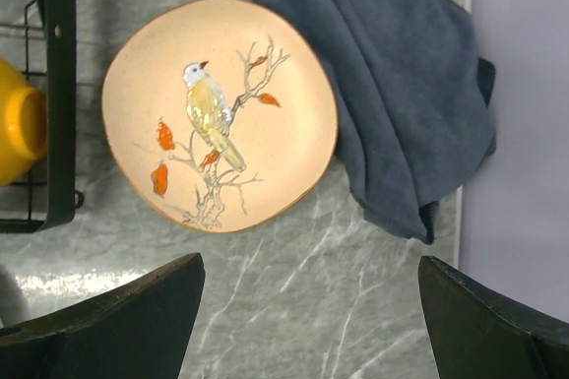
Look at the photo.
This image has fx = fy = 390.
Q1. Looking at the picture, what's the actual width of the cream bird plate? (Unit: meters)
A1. 0.198 metres

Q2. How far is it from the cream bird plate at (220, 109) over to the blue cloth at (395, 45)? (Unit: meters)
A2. 0.183 metres

